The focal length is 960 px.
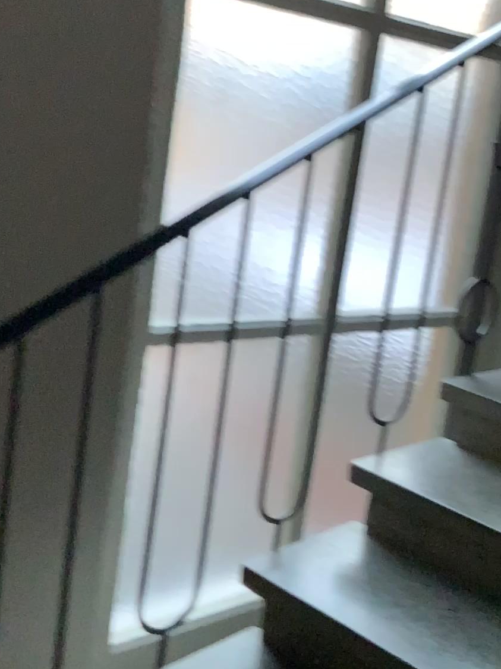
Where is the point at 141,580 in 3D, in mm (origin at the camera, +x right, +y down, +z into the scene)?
(-261, 587, 2347)

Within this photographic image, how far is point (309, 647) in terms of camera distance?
1.88 metres

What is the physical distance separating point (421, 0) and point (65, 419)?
157 centimetres

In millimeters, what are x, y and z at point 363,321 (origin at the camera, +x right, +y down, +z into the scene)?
(311, -36, 2610)

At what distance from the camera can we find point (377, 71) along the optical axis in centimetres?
256

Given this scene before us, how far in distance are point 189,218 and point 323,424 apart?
3.99 feet

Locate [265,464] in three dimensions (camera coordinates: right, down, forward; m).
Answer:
(0.04, 0.37, 2.75)

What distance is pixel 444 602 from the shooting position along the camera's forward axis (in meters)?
1.92

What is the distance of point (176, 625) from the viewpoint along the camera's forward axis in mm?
2243

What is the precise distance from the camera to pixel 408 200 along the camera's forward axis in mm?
3100

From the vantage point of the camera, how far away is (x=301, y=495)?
285cm

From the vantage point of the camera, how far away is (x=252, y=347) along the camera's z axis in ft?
8.62

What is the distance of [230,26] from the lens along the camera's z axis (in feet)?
7.27

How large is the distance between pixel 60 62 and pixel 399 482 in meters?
1.12

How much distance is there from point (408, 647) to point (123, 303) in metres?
0.83

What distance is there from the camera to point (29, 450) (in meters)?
1.93
